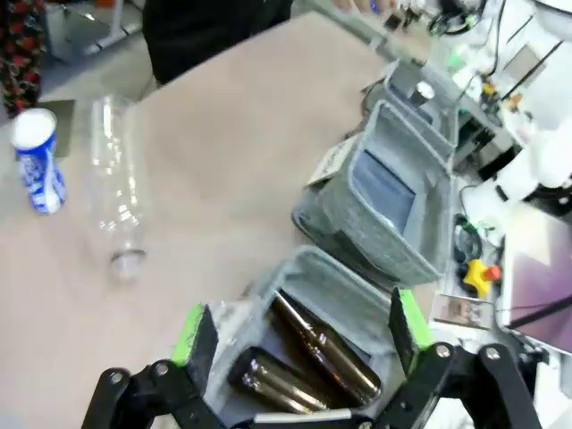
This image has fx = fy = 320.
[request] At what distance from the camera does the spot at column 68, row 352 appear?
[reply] 0.273m
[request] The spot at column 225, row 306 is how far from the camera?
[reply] 0.364m
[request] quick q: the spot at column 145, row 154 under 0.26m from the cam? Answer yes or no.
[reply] no
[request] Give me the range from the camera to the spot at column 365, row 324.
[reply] 0.428m
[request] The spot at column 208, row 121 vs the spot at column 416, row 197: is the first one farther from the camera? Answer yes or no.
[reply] no
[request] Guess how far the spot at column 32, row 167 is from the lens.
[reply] 0.260m
